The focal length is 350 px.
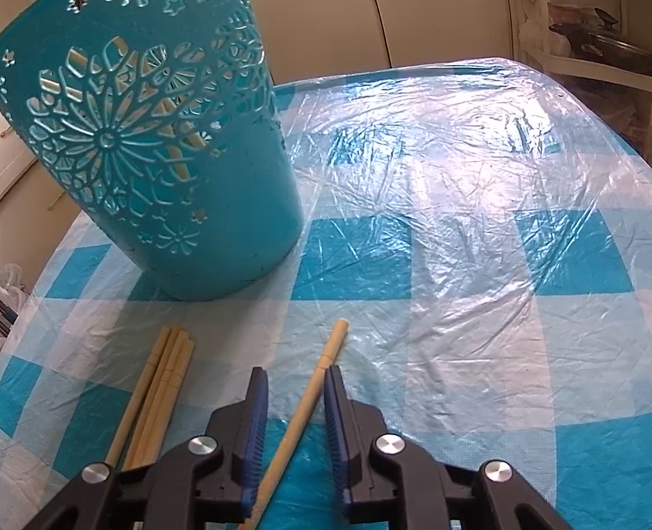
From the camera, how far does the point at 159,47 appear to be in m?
0.087

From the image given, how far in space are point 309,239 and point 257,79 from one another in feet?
0.288

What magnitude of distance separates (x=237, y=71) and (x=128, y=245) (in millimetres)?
91

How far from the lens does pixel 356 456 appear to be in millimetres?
74

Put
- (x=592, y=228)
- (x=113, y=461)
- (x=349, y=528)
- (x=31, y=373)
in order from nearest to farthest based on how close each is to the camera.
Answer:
(x=349, y=528) < (x=113, y=461) < (x=592, y=228) < (x=31, y=373)

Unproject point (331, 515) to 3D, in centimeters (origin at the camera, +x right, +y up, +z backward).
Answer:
(0.4, -8.0, -9.2)

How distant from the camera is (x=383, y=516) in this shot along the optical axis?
0.064 m

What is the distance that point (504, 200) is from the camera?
0.560 feet

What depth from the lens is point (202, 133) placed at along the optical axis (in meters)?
0.116

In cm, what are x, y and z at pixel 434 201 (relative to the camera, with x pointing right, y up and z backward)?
(5.9, 3.5, -18.2)

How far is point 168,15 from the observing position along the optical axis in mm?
82

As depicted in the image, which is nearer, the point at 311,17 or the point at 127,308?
the point at 127,308

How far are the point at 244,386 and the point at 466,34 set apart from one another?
3.331 feet

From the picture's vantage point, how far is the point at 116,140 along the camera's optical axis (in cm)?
10.0

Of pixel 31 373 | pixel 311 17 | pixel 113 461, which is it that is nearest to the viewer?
pixel 113 461

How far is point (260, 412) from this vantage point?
9.7cm

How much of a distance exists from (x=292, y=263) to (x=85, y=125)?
11.6 centimetres

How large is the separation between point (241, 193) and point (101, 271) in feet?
0.504

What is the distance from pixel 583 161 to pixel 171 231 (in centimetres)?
24.2

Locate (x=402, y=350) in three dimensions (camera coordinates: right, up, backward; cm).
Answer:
(2.9, -3.2, -12.9)

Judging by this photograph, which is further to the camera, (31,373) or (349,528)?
(31,373)

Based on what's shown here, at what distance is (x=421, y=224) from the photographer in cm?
17.3

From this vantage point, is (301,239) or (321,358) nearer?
(321,358)
